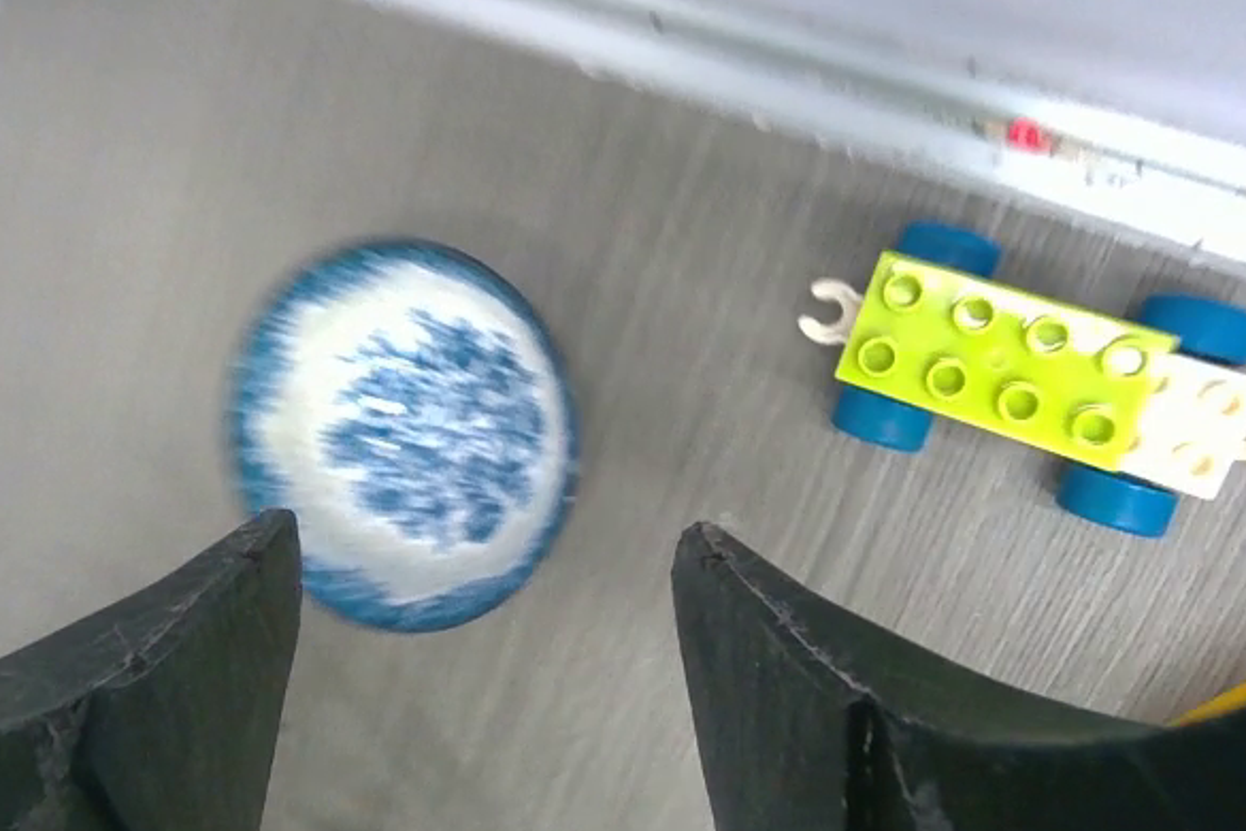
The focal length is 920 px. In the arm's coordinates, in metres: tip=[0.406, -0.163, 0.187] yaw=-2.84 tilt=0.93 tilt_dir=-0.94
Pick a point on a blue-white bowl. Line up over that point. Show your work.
Blue-white bowl: at (405, 420)
Going straight down, the gripper lands at: (694, 478)
Offset right in the picture ≈ -0.097 m
Offset up in the picture ≈ 0.020 m
Picture right, in the arm's axes = (cos(yaw), sin(yaw)) = (cos(-2.84), sin(-2.84)) = (-0.955, -0.297)
Picture up, in the arm's axes = (-sin(yaw), cos(yaw)) = (0.297, -0.955)
Move = offset right × picture right + offset up × picture up = -0.097 × (-0.955, -0.297) + 0.020 × (0.297, -0.955) = (0.099, 0.010) m
New position = tip + move = (0.406, -0.163) + (0.099, 0.010) = (0.505, -0.153) m
Length of the move = √(0.099² + 0.010²) = 0.100 m
Already lined up (within 0.02 m)? 0.100 ≥ 0.02, so no
